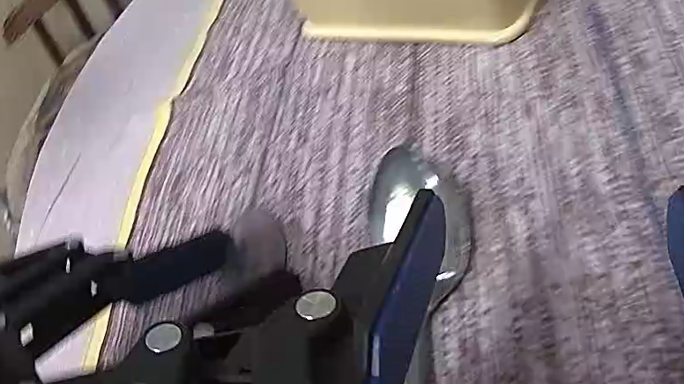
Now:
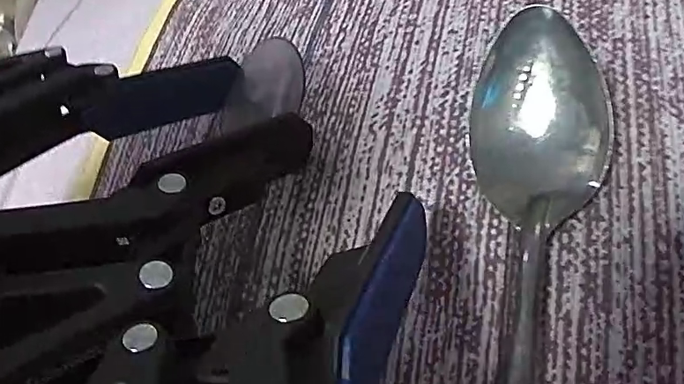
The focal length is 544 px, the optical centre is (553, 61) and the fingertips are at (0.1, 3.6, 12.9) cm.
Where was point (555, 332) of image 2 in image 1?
out of view
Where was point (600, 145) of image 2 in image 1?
[461, 243]
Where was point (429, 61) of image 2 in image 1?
[339, 197]
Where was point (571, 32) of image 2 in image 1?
[423, 162]
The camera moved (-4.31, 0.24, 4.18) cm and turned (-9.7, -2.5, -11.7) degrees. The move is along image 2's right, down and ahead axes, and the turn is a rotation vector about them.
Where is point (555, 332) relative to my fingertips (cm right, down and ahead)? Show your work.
In image 1: out of view, so can't triangulate
Depth by eye ≈ 11.2 cm
Right of the camera ≈ 0.0 cm
Down from the camera ≈ 6.1 cm
Offset = (right, down, depth) − fingertips = (0.0, 6.1, 11.2) − (0.1, 3.6, 12.9) = (-0.1, 2.5, -1.7) cm
Between the fingers? no
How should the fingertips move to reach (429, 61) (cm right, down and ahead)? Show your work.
In image 1: (339, 197)
Lens distortion: too large to triangulate
Depth by eye ≈ 16.3 cm
Right of the camera = (x − centre x) × depth ÷ focal length = (429 − 553) × 16.3 ÷ 544 = -3.7 cm
Down from the camera = (y − centre y) × depth ÷ focal length = (61 − 61) × 16.3 ÷ 544 = 0.0 cm
Offset = (right, down, depth) − fingertips = (-3.7, 0.0, 16.3) − (0.1, 3.6, 12.9) = (-3.8, -3.6, 3.4) cm
Between the fingers? no
